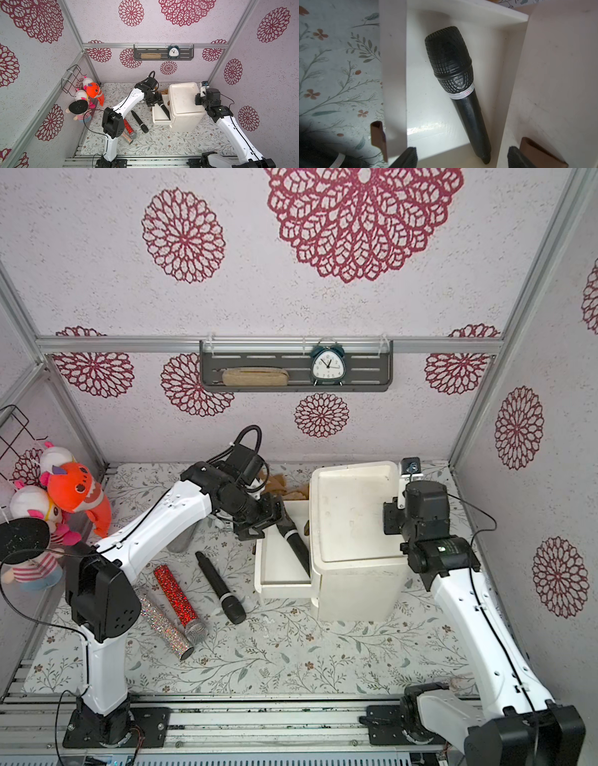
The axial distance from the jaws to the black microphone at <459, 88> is 6.2 cm.
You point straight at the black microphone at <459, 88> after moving 0.7 cm to the left and 1.8 cm up.
